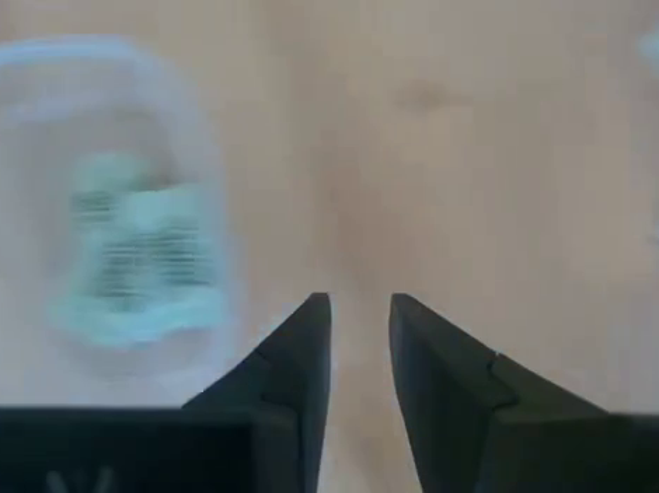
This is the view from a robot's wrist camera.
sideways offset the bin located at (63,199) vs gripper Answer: Approximately 0.115 metres to the left.
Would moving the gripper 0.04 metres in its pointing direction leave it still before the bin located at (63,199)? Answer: Yes
